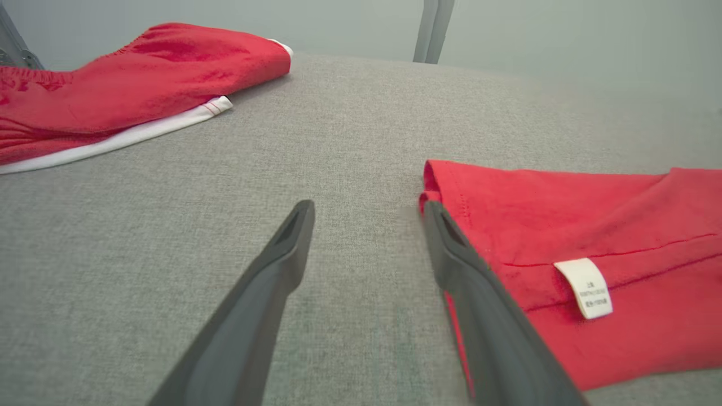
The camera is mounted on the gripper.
> Need depth of the shirt at (592,225) from the camera.
Approx. 16.1 cm
> Check whether the surface at (162,239) lies at a greater depth than the surface at (281,353). True or false?
True
> Can you estimate how far the surface at (373,34) is from the shirt at (592,225)?
Approx. 63.0 cm
